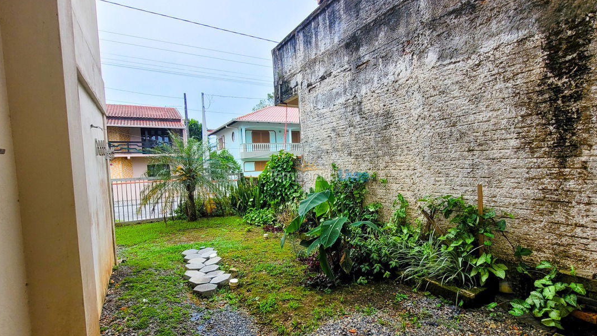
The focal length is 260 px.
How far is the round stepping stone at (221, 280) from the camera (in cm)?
333.6
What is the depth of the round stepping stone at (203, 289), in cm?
308.6
